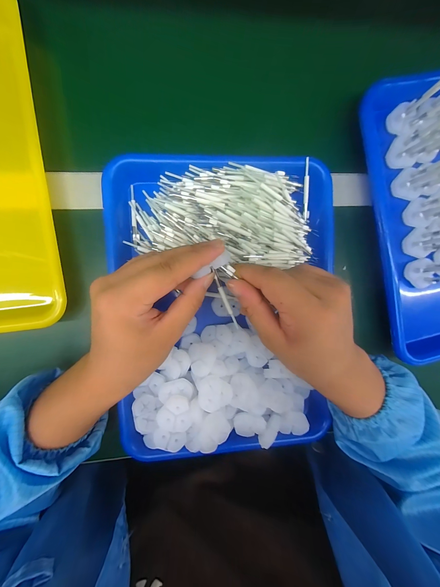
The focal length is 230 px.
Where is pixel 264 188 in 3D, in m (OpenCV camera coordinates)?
(0.047, -0.109, 0.238)

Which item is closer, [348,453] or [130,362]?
[130,362]

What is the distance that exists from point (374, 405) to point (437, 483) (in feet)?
0.364

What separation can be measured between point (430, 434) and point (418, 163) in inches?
12.11

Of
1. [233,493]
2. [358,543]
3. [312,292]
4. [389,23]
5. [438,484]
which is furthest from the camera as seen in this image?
[389,23]

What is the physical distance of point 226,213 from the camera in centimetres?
23.6

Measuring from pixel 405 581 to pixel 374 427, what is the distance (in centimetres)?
10.5

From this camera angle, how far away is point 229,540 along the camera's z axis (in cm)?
22.6

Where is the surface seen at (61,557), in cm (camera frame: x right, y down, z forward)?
(-13.0, 21.6, 18.8)

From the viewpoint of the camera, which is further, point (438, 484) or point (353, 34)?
point (353, 34)

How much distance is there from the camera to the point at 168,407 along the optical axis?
0.790 feet

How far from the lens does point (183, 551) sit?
21.2 cm

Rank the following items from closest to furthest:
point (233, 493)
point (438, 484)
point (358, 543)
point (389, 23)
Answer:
point (358, 543), point (438, 484), point (233, 493), point (389, 23)

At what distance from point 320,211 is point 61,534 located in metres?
0.409

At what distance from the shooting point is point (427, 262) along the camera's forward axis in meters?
0.290

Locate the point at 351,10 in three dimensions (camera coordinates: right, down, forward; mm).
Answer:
(300, -645, 522)

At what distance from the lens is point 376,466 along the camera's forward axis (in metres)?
0.238

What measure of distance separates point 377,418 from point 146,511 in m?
0.254

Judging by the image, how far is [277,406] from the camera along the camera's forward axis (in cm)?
25.5

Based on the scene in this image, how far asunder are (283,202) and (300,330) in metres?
0.149

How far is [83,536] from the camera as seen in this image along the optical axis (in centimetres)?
20.6

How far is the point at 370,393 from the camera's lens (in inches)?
8.53

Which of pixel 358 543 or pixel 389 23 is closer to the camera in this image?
pixel 358 543
